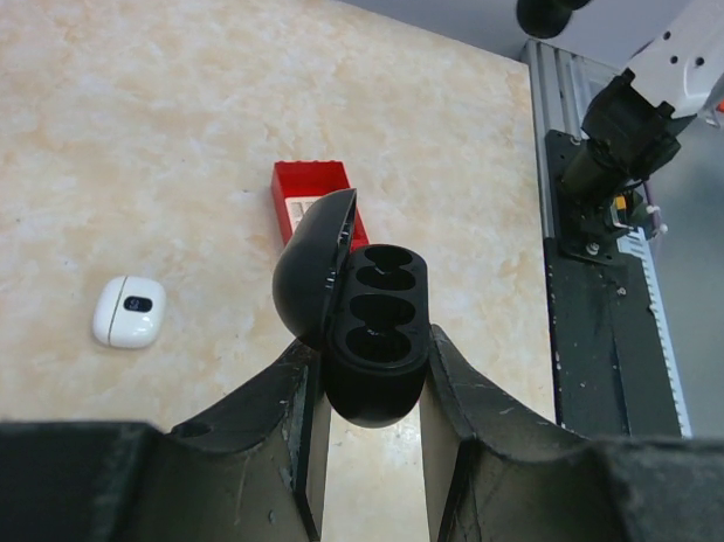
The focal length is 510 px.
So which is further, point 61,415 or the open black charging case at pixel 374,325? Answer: point 61,415
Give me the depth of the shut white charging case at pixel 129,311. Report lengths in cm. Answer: roughly 35.6 centimeters
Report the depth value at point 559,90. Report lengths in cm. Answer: roughly 70.3 centimeters
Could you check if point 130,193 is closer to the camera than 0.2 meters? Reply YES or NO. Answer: NO
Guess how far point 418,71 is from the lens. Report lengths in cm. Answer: roughly 64.3 centimeters
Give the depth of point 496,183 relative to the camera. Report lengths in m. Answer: roughly 0.561 meters
